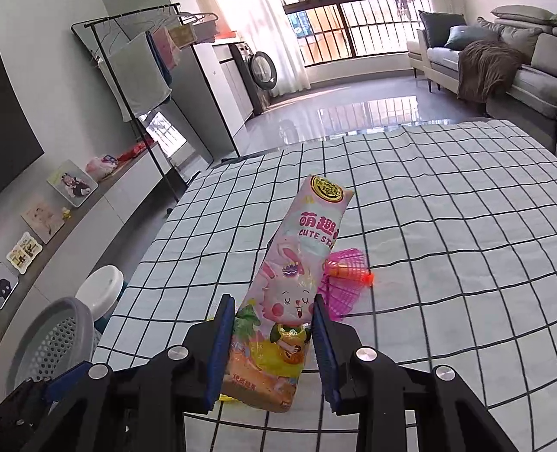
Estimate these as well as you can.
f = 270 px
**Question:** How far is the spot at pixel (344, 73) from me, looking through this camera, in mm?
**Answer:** Approximately 2784 mm.

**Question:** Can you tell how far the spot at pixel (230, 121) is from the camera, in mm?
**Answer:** Somewhere near 1835 mm.

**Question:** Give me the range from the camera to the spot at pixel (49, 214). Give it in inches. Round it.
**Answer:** 34 in, roughly.

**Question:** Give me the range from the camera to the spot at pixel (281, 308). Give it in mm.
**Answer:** It's about 113 mm away.

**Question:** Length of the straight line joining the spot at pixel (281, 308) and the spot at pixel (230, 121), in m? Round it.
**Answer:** Straight line: 1.93 m.

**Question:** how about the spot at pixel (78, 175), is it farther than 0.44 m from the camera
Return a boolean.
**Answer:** True

